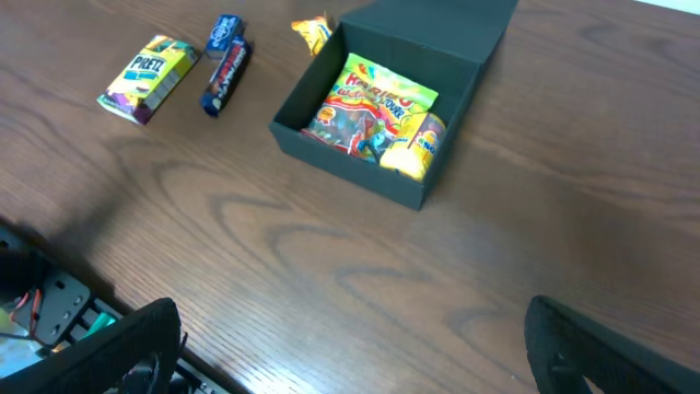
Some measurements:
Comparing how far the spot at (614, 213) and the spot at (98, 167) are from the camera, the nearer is the spot at (614, 213).
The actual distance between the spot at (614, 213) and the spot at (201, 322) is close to fifty centimetres.
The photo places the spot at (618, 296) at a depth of thirty-eight centimetres.
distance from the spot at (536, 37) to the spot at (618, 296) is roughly thirty-eight centimetres
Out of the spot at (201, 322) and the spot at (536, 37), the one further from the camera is the spot at (536, 37).
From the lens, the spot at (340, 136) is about forty-six centimetres away.
